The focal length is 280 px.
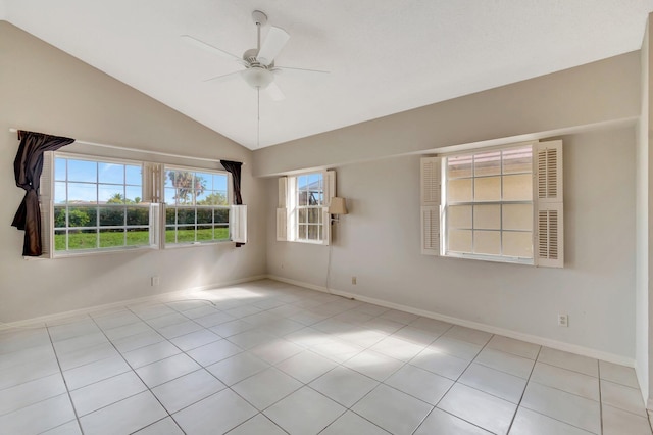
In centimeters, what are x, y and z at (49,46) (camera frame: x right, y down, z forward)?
(-361, -223, 370)

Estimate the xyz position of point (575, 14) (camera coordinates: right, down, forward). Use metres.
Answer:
(1.92, -1.56, 2.19)

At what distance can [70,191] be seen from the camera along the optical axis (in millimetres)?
3957

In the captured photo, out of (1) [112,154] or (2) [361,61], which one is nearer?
(2) [361,61]

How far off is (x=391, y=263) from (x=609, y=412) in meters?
2.54

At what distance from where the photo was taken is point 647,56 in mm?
2139

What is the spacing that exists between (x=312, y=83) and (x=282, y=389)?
11.0 ft

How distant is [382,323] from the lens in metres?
3.67

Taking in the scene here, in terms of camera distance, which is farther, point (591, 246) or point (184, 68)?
point (184, 68)

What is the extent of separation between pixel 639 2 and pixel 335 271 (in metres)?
4.39

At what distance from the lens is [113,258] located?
424 cm

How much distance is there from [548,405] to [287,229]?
450 cm

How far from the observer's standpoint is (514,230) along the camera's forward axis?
3.36 metres

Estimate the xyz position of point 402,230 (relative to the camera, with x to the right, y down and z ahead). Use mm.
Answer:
(1097, 184, 4102)

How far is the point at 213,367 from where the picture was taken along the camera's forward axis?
262 centimetres

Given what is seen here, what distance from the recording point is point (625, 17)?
2.16 metres

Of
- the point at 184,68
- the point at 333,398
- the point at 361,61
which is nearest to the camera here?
the point at 333,398

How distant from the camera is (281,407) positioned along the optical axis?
2.07 meters

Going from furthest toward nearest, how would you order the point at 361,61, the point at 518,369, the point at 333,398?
1. the point at 361,61
2. the point at 518,369
3. the point at 333,398

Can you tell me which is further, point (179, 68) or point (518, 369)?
point (179, 68)

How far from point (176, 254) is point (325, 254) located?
2.60 m

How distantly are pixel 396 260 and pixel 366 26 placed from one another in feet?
9.62

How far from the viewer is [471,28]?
2455mm
